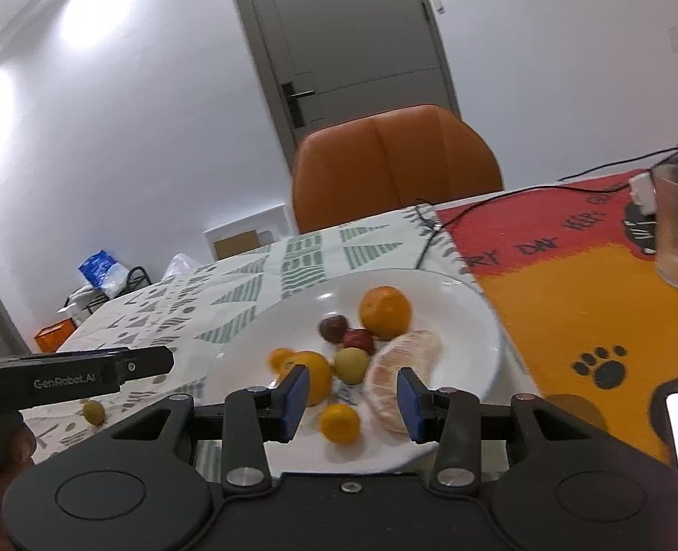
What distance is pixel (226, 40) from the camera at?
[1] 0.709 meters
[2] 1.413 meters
2
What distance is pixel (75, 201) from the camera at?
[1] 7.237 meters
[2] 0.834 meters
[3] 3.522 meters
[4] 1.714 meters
4
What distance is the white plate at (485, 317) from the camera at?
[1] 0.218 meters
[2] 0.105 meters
1
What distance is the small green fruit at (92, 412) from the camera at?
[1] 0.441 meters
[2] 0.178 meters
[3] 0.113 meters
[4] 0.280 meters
4
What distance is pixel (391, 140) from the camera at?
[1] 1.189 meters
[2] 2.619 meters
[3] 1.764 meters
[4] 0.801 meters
4
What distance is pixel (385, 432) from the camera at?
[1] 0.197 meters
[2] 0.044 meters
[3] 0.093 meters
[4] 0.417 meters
1
